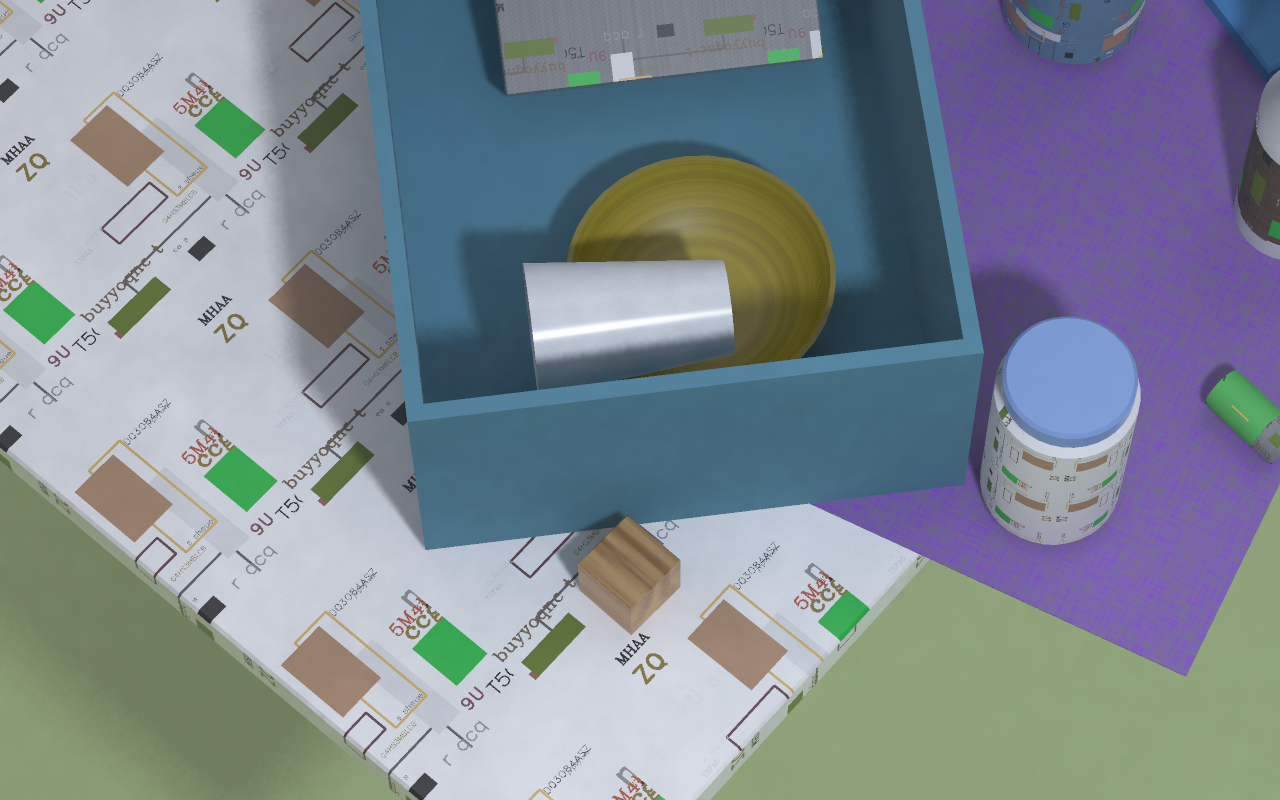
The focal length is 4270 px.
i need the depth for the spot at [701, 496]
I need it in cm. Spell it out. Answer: Two hundred thirty-three centimetres.
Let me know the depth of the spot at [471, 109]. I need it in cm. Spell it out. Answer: Two hundred forty-six centimetres.
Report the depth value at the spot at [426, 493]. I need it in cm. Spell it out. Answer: Two hundred twenty-eight centimetres.
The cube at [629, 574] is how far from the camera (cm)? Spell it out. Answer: Two hundred thirty centimetres.
